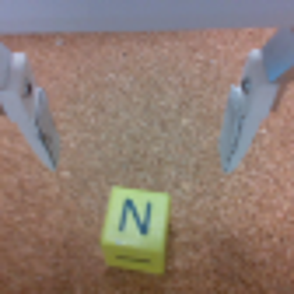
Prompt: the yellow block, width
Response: around 3.2 centimeters

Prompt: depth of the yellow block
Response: around 20.2 centimeters

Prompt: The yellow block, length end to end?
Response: around 4.7 centimeters

